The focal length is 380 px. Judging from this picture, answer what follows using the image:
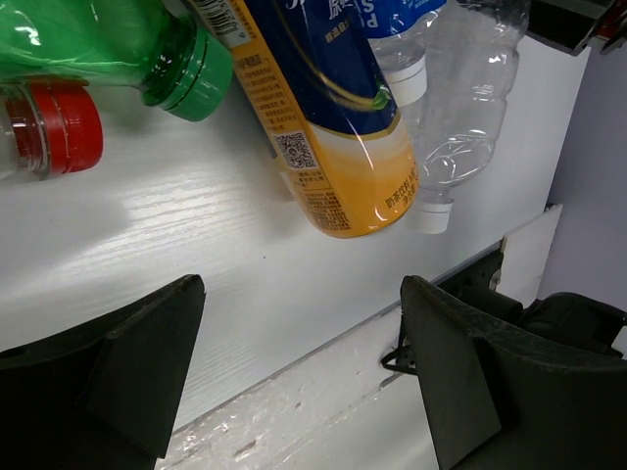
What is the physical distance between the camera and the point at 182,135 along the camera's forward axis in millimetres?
169

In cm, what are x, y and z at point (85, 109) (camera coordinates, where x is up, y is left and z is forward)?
(4.1, 7.3, 11.9)

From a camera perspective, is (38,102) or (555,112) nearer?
(38,102)

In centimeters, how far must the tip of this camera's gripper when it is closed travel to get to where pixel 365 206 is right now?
5.1

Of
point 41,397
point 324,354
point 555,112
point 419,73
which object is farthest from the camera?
point 555,112

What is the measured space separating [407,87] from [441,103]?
3.6 centimetres

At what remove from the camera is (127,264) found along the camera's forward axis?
0.567 ft

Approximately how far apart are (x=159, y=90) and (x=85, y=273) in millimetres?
88

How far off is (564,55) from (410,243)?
294mm

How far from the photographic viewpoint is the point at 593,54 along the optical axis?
0.498 m

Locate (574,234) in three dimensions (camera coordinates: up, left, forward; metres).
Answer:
(0.009, -0.396, 0.582)

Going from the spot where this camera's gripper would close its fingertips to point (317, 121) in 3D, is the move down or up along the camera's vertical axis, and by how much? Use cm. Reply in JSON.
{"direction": "up", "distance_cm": 6.2}

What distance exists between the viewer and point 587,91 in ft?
1.692

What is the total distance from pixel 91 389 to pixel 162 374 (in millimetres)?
35

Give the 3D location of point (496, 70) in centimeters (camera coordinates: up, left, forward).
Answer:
(9.8, -10.4, 22.0)

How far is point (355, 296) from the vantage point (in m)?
0.305

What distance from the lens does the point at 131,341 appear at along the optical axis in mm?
94

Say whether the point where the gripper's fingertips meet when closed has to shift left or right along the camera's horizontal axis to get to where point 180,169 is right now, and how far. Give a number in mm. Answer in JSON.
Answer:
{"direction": "left", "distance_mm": 56}

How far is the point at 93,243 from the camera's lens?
0.525 feet

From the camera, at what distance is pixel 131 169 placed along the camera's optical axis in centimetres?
16.0

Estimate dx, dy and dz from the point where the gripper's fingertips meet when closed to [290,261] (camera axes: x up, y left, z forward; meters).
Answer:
(0.003, 0.010, 0.093)

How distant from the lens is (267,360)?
261 mm

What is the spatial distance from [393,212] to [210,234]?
0.093 meters

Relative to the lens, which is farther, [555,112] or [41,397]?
[555,112]

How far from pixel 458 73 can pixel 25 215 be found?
21.9cm

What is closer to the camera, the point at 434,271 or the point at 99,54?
the point at 99,54

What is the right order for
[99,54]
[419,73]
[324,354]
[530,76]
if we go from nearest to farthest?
[99,54]
[419,73]
[324,354]
[530,76]
